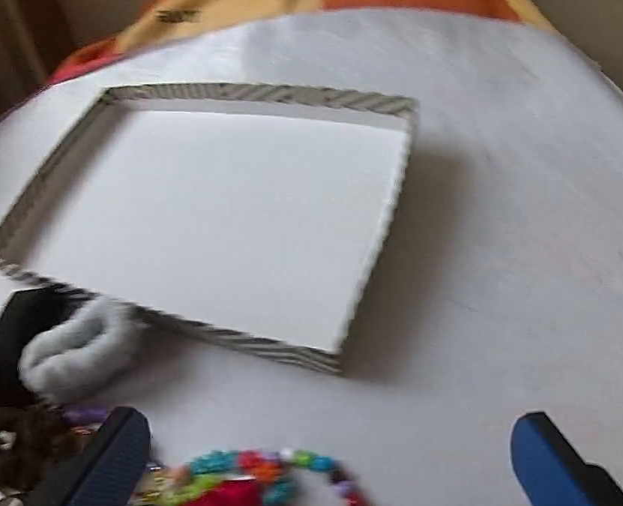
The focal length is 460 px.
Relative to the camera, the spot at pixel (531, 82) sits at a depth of 41 cm.
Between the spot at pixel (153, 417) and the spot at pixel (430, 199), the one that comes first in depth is the spot at pixel (153, 417).
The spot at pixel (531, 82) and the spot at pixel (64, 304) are 48 cm apart.
